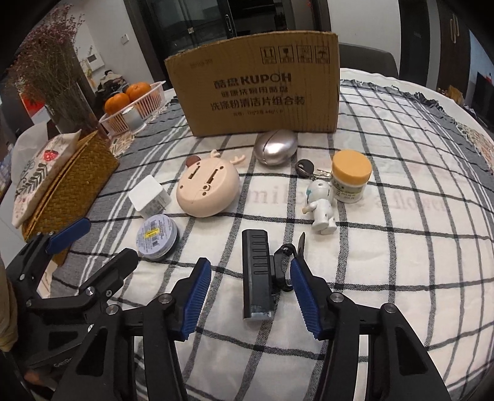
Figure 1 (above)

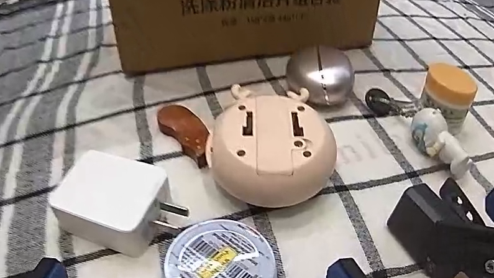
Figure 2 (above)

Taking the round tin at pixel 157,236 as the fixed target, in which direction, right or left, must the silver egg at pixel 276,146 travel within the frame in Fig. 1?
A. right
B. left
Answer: B
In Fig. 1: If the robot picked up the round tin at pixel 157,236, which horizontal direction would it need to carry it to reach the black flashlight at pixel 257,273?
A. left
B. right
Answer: B
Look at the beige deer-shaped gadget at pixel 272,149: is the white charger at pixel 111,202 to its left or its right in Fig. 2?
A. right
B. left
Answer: B
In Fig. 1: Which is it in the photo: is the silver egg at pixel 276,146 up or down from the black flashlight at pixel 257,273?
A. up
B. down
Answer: A
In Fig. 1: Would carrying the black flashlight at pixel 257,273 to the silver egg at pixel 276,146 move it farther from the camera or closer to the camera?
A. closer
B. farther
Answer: B
